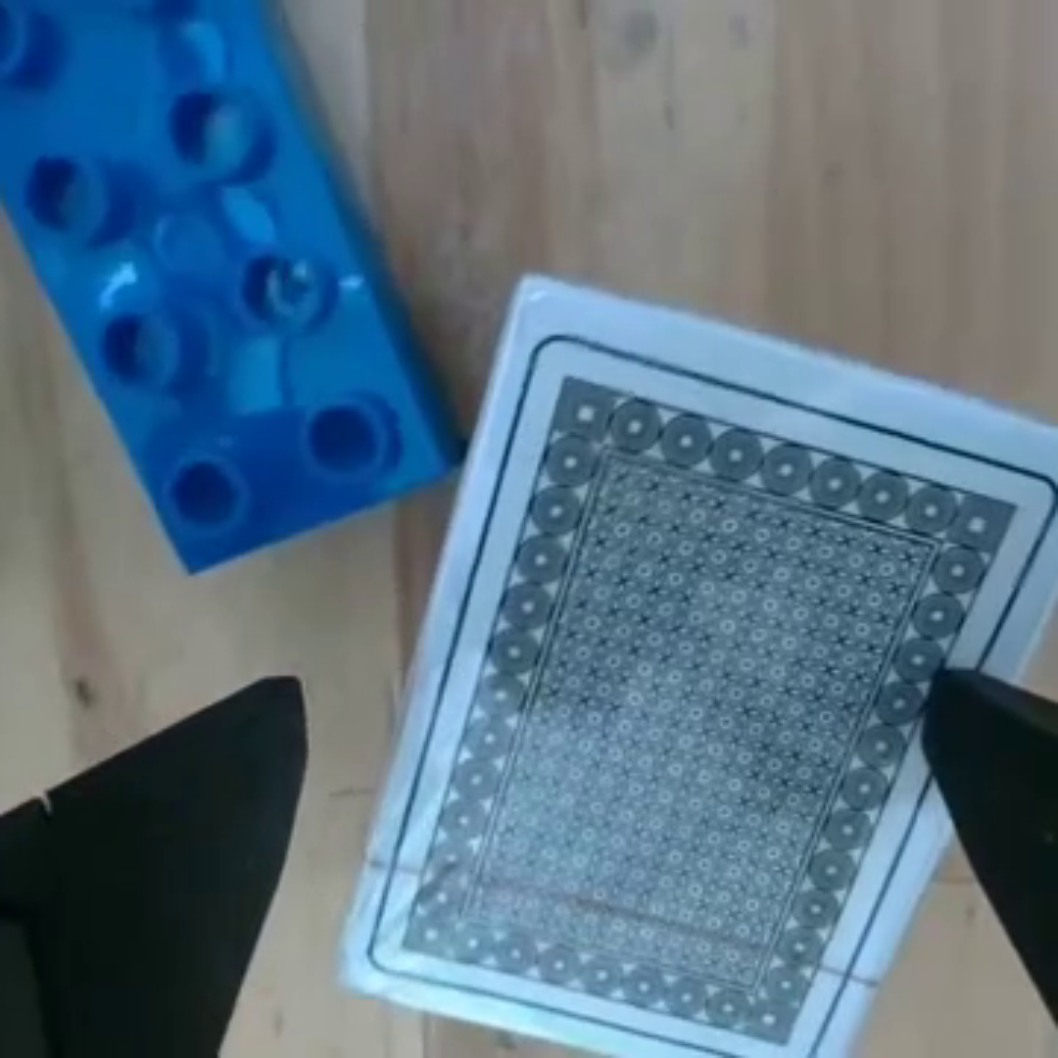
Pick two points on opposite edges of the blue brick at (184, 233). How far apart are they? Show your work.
Real span ≈ 3.5 cm
Edges: (51, 299), (329, 163)
Span in the image = √((329 − 51)² + (299 − 163)²) = 309 px
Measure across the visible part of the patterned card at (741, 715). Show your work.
Real span ≈ 5.8 cm
Edges: (428, 625), (925, 768)
Span in the image = √((925 − 428)² + (768 − 625)²) = 517 px
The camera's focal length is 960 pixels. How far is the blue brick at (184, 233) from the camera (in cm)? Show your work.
Distance = focal length × real span ÷ span in the image = 960 × 3.5 ÷ 309 = 10.9 cm
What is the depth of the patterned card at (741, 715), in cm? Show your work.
Distance = focal length × real span ÷ span in the image = 960 × 5.8 ÷ 517 = 10.8 cm
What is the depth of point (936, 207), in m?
0.10
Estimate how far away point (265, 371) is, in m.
0.11
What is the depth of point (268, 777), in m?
0.09
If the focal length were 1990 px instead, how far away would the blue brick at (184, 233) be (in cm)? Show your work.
Distance = focal length × real span ÷ span in the image = 1990 × 3.5 ÷ 309 = 22.5 cm
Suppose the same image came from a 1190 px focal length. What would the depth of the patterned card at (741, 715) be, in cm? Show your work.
Distance = focal length × real span ÷ span in the image = 1190 × 5.8 ÷ 517 = 13.4 cm
